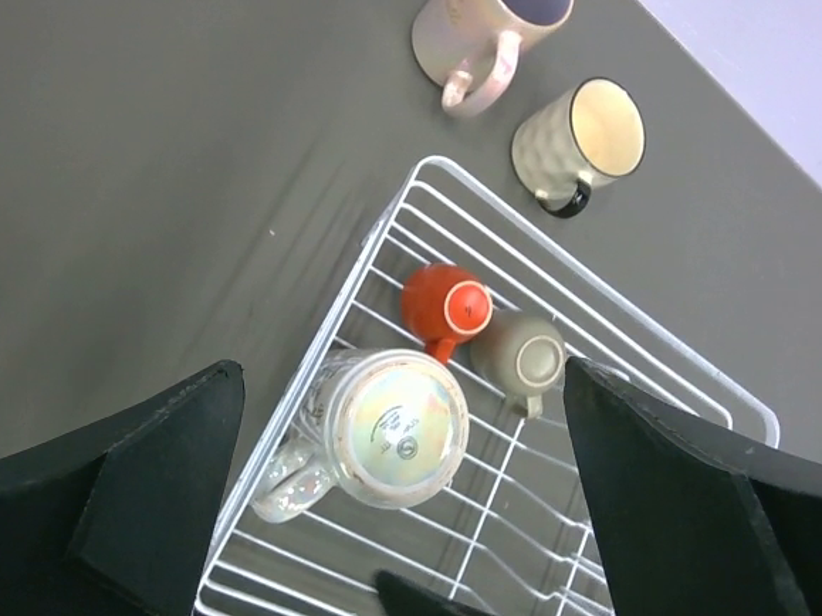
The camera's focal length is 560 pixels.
Query: Scanning the image column by column from left to right, which do you reach first, the handle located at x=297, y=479 or the red-orange cup?
A: the red-orange cup B: the handle
Result: B: the handle
Query: If a person has spotted the handle, is looking leftward in the picture the right advice for finding the red-orange cup?
A: yes B: no
Result: B: no
Query: A scan reads the image's pixels row by row starting from the top. Which does it reach first, the handle or the red-orange cup?
A: the red-orange cup B: the handle
Result: A: the red-orange cup
Query: If you spun the picture half a turn, which of the red-orange cup or the cream mug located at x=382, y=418 would sit lower in the frame?
A: the cream mug B: the red-orange cup
Result: B: the red-orange cup
